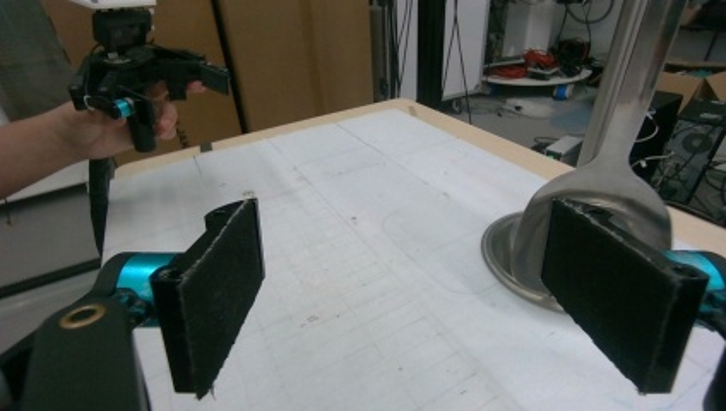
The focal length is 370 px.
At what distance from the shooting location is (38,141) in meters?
0.423

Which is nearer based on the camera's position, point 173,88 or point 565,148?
point 173,88

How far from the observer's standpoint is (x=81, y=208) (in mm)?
1811

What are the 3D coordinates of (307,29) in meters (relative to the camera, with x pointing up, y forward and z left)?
(0.896, 1.882, 0.278)

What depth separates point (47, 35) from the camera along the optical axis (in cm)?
231.6

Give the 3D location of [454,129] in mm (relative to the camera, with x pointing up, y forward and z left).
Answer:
(140, 675, -168)

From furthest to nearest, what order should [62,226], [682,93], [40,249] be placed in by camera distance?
[682,93]
[62,226]
[40,249]

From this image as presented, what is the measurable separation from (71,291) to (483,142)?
149.3cm

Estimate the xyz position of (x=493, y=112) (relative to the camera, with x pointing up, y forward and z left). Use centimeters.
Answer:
(64.9, 255.9, -91.1)

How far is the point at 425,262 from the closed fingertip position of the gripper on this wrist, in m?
0.251

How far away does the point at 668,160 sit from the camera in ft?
4.644

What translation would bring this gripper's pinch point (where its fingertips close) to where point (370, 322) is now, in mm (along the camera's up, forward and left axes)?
(-85, 186, 2)

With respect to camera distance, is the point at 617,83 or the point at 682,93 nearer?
the point at 617,83

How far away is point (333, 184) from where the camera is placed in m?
0.496

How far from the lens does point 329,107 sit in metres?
2.125

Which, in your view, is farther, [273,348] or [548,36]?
[548,36]

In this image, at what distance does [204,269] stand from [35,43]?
3.165 meters

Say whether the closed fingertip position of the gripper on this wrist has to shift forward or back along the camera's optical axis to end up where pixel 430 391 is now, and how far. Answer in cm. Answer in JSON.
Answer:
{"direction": "forward", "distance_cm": 13.4}

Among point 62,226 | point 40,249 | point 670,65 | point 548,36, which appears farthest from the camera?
point 548,36

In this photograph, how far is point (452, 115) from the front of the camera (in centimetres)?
255.6

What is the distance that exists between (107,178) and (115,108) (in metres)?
0.218

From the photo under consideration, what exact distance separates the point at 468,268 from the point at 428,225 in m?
0.076

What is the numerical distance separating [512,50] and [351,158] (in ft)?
9.453

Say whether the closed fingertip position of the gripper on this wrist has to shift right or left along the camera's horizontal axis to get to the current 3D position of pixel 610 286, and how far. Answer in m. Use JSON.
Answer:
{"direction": "right", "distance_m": 0.043}

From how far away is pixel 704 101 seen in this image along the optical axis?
149.1 cm

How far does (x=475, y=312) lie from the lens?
0.300 metres
